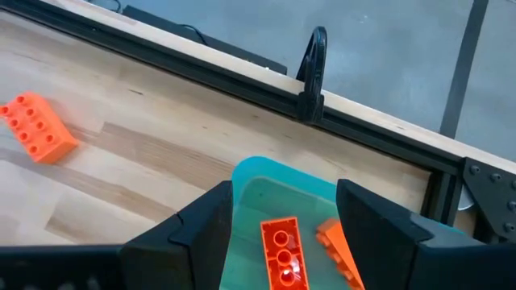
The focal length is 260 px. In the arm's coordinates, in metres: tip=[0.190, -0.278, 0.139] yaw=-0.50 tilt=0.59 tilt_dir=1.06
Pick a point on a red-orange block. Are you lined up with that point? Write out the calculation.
Red-orange block: at (330, 237)
Where the gripper would land: (272, 199)
Gap right in the image ≈ 0.047 m
Gap up in the image ≈ -0.032 m
Image right, in the arm's axes = (cos(yaw), sin(yaw)) = (cos(-0.50), sin(-0.50)) = (0.878, -0.479)
Image up, in the arm's axes = (-sin(yaw), cos(yaw)) = (0.479, 0.878)
Move = gap right · image right + gap up · image up = 0.047 · (0.878, -0.479) + (-0.032) · (0.479, 0.878) = (0.026, -0.051) m
Goal = tip + move = (0.190, -0.278) + (0.026, -0.051) = (0.216, -0.329) m
Length of the move = √(0.026² + (-0.051)²) = 0.057 m
Lined up (within 0.02 m)? 0.057 ≥ 0.02, so no
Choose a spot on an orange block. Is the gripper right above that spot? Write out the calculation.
Orange block: at (36, 126)
Where the gripper would land: (272, 199)
Gap right in the image ≈ -0.219 m
Gap up in the image ≈ 0.064 m
Image right, in the arm's axes = (cos(yaw), sin(yaw)) = (cos(-0.50), sin(-0.50)) = (0.878, -0.479)
Image up, in the arm's axes = (-sin(yaw), cos(yaw)) = (0.479, 0.878)
Move = gap right · image right + gap up · image up = -0.219 · (0.878, -0.479) + 0.064 · (0.479, 0.878) = (-0.162, 0.161) m
Goal = tip + move = (0.190, -0.278) + (-0.162, 0.161) = (0.028, -0.117) m
Length of the move = √((-0.162)² + 0.161²) = 0.228 m
Lined up (within 0.02 m)? 0.228 ≥ 0.02, so no
